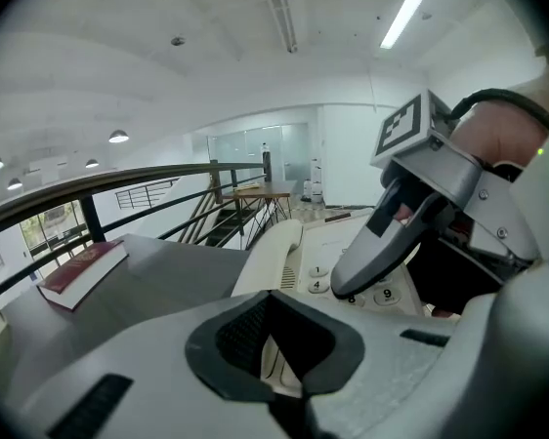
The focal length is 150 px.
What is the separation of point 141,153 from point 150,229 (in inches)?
162.10

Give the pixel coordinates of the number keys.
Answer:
[316,273]

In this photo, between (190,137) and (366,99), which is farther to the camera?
(190,137)

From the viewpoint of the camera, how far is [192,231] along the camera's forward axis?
279.9 cm

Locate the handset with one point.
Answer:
[270,248]

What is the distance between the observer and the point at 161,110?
2.941 meters

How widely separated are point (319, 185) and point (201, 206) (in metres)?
3.125

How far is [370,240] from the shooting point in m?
0.113

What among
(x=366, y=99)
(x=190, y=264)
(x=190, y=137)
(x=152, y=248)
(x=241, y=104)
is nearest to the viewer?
(x=190, y=264)

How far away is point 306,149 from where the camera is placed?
465.8 cm

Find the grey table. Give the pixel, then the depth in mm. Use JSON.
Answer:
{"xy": [167, 273], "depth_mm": 251}

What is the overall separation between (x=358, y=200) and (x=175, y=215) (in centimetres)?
386.7

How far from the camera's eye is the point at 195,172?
103.8 centimetres

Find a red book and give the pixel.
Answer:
(84, 269)

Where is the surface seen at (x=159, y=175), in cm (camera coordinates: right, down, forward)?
(-67.5, -26.5, 70.9)

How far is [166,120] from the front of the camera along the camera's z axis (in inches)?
120.54

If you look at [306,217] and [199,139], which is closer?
[306,217]

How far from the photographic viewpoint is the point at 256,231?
210.7 centimetres

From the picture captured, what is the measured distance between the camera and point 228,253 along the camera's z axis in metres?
0.324

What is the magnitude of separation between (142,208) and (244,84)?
5.701 metres

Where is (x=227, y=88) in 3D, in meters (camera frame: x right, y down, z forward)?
(-1.034, -3.003, 2.584)
